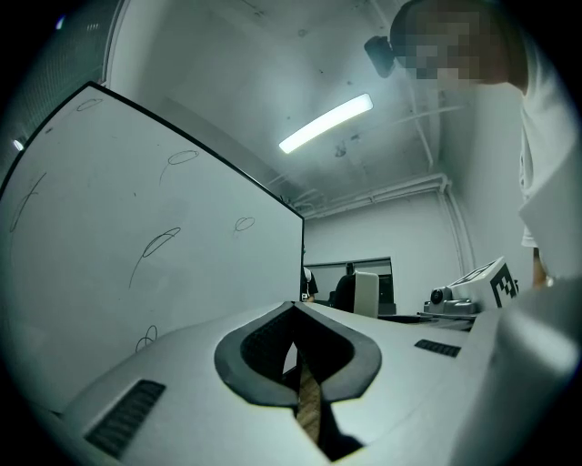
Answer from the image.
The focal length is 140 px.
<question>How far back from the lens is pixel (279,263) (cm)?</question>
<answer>64.0 cm.</answer>
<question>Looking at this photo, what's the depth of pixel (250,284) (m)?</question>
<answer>0.485 m.</answer>
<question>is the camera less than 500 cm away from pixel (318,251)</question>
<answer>Yes.</answer>
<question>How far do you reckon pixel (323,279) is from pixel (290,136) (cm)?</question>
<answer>268.8 cm.</answer>
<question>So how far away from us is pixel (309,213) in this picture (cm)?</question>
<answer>311.1 cm.</answer>
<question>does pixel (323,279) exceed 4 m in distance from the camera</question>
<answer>No.</answer>
